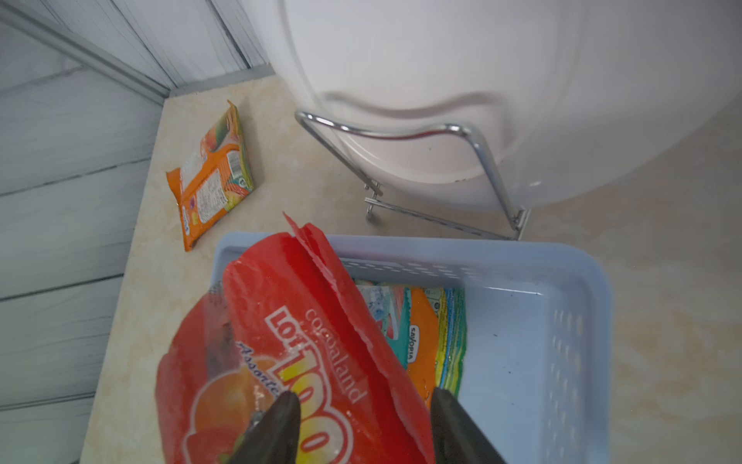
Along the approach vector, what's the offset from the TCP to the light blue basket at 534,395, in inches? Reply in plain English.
Counting only the direction the gripper points, the light blue basket at 534,395 is ahead of the jaw tips by 1.8in.
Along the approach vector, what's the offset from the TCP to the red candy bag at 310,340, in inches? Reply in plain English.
Counting only the direction the gripper points, the red candy bag at 310,340 is ahead of the jaw tips by 0.9in.
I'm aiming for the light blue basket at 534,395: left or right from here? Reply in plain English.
With the gripper as reference, the light blue basket at 534,395 sits to the right.
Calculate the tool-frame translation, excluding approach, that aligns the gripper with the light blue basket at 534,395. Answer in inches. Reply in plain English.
The sideways and vertical offset from the gripper's axis to the light blue basket at 534,395 is 4.2in to the right and 2.5in down.
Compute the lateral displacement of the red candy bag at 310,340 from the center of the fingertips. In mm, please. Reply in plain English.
Compared with the fingertips, the red candy bag at 310,340 sits off to the side by 26mm to the left.
